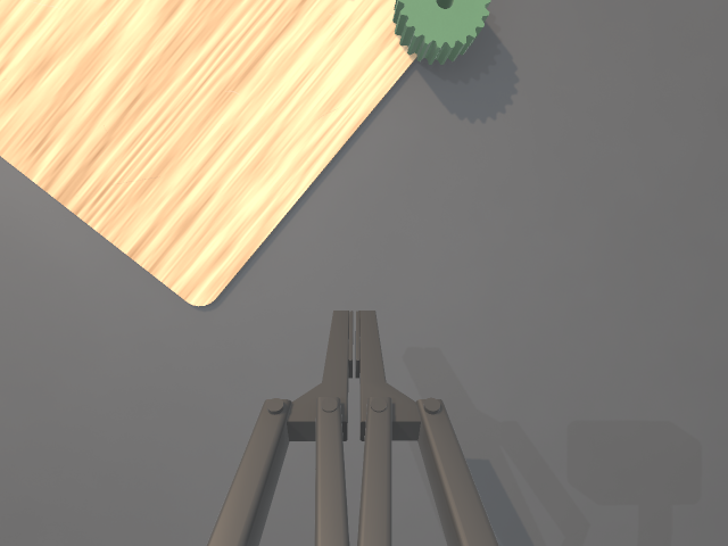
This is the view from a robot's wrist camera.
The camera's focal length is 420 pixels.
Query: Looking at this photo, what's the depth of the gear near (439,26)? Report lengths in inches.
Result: 7.5 in
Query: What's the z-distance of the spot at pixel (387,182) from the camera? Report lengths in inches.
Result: 8.4 in
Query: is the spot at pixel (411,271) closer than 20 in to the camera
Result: Yes
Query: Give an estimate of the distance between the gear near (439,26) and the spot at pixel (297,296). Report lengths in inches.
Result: 5.6 in
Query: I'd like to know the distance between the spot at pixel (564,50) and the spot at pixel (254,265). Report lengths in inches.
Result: 7.6 in
